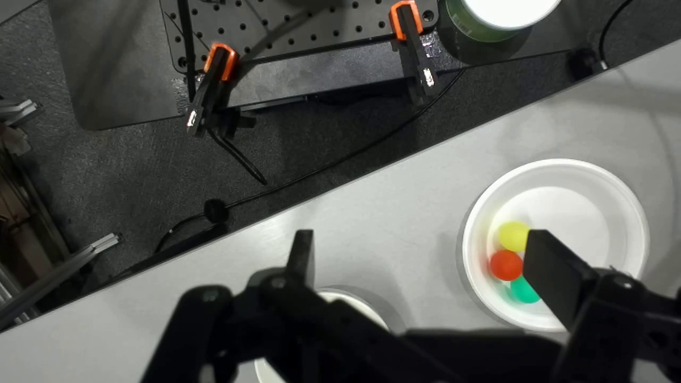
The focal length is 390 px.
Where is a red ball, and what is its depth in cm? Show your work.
Pixel: (504, 261)
Edge pixels: (504, 280), (507, 250)
Span in pixels = sqrt((507 - 504)^2 + (280 - 250)^2) = 30 px
True span ≈ 3.8 cm
Depth = focal length * true span / span in pixels = 390 * 3.8 / 30 = 49.4 cm
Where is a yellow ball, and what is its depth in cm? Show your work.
Pixel: (514, 230)
Edge pixels: (509, 250), (515, 221)
Span in pixels = sqrt((515 - 509)^2 + (250 - 221)^2) = 30 px
True span ≈ 3.7 cm
Depth = focal length * true span / span in pixels = 390 * 3.7 / 30 = 48.1 cm
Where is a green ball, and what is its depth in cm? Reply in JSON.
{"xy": [521, 291], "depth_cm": 47.9}
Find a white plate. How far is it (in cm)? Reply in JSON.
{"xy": [561, 194], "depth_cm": 50.2}
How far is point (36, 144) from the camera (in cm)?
136.0
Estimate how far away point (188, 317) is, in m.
0.099
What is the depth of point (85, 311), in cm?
57.7
